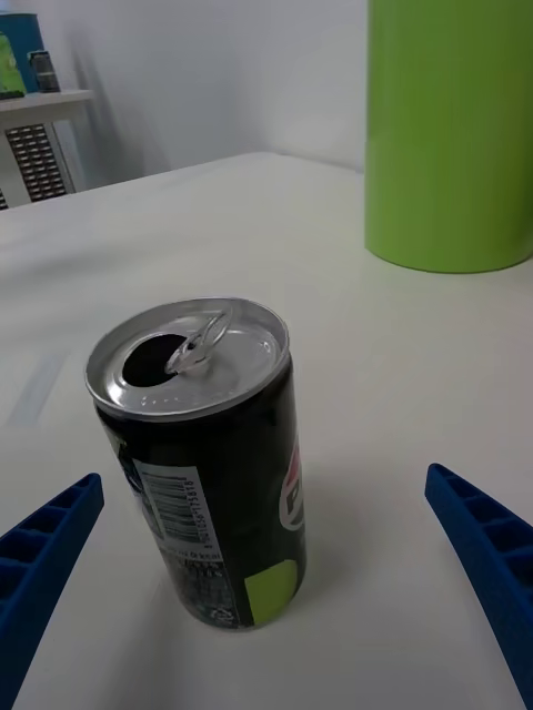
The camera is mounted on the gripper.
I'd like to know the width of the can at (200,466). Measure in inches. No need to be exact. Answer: About 2 in
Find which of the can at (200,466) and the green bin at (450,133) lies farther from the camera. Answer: The green bin
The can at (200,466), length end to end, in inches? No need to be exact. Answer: About 4 in
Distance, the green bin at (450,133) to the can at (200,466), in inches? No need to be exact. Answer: About 12 in
